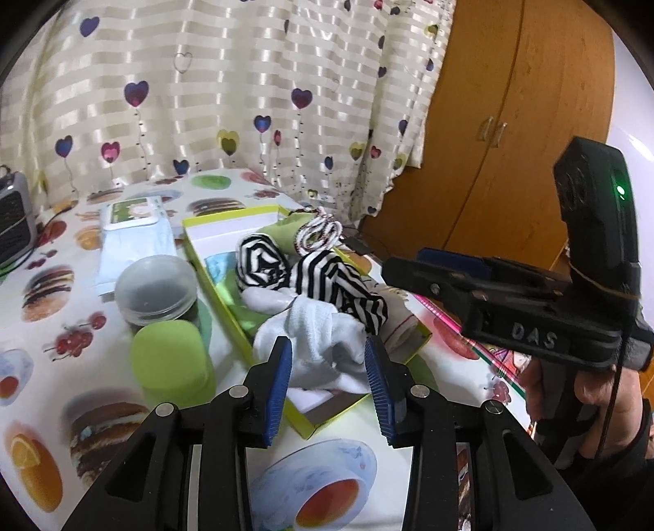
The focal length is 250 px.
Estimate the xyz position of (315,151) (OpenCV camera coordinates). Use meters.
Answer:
(-0.036, -0.365, 0.751)

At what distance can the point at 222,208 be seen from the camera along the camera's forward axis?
401 millimetres

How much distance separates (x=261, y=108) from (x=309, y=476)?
26.76 inches

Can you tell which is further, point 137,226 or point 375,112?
point 375,112

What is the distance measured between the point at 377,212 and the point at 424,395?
3.198 feet

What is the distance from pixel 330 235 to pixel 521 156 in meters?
0.811

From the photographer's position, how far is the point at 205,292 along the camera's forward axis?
9.41 inches

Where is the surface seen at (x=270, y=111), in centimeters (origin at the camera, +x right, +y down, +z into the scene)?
(-13.9, -38.9, 54.0)

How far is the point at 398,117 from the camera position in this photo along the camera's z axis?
2.486ft

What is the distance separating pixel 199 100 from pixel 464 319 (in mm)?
640

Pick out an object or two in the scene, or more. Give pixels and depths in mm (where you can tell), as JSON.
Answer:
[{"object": "clear lidded jar", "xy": [156, 286]}, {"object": "wipes pack", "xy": [134, 236], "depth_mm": 191}, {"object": "green cup", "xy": [169, 361], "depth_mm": 115}, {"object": "cloth", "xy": [328, 282], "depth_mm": 200}]

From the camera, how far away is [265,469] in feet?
0.409

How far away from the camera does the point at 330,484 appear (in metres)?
0.124

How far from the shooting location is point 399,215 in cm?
100.8

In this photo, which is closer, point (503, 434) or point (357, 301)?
point (503, 434)

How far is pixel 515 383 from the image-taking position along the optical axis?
0.743 ft

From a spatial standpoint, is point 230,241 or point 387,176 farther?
point 387,176

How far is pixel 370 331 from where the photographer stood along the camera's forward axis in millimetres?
187
